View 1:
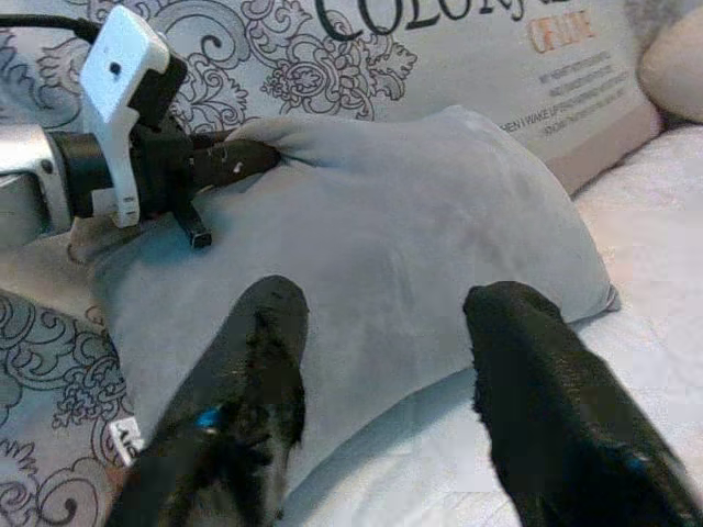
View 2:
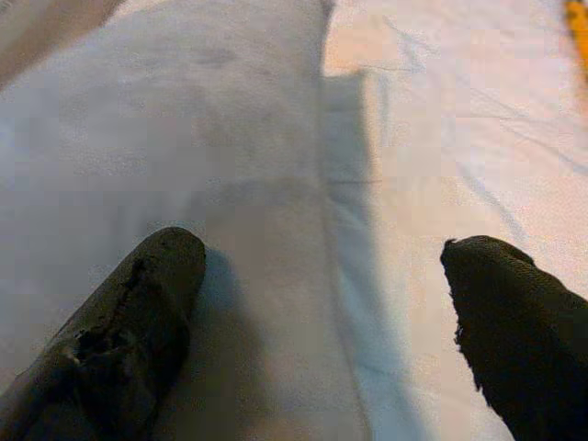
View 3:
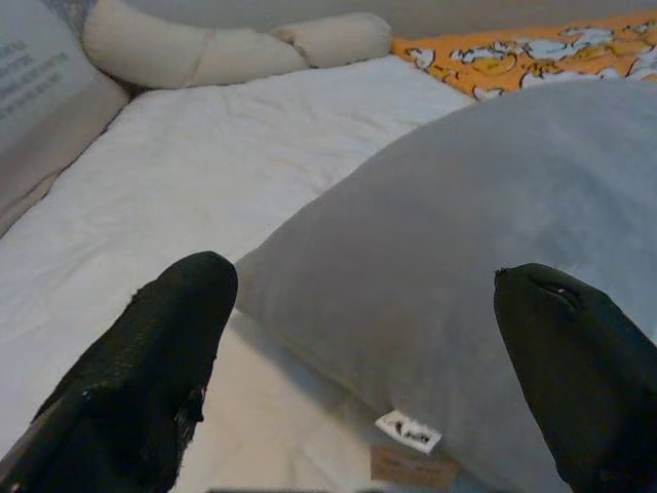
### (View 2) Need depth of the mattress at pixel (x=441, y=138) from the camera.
10.2 in

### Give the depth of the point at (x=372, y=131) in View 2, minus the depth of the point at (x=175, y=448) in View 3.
8.6 in

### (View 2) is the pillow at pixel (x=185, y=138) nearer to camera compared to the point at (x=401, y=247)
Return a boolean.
True

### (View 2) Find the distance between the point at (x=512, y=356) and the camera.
3.0 in

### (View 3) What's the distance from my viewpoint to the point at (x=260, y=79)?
39.5 in

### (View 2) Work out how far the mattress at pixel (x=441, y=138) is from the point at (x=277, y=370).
8.7 in

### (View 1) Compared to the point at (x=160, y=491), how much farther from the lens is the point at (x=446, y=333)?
9.2 in

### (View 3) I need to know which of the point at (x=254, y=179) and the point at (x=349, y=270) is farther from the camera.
The point at (x=254, y=179)

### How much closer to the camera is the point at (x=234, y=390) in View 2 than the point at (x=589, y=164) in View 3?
5.6 in

